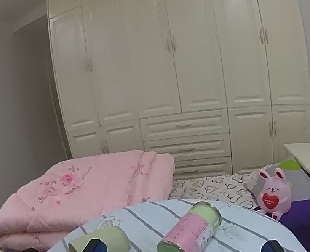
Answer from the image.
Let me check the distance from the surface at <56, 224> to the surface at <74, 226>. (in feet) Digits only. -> 0.3
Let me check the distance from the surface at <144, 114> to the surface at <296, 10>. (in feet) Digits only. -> 5.6
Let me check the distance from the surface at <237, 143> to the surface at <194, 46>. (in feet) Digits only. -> 3.1
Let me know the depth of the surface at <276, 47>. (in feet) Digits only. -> 5.9
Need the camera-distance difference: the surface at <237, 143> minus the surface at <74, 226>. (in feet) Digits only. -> 3.6
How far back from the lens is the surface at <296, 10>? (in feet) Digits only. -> 5.5
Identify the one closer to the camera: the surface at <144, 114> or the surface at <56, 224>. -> surface at <56, 224>
